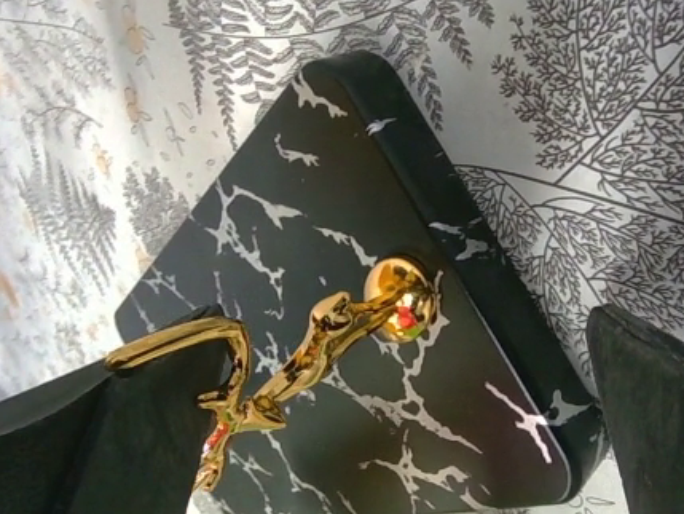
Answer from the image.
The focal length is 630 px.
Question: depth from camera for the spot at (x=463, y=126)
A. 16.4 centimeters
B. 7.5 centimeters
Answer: A.

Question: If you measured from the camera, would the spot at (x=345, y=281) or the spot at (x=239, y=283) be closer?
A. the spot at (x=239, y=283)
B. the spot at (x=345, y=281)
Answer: B.

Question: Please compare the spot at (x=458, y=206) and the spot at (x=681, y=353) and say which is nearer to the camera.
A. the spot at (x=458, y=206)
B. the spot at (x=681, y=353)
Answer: B.

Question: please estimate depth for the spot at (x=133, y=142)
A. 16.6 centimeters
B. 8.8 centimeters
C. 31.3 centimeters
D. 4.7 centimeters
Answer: C.

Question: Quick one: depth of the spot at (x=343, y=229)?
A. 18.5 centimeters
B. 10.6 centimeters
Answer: A.

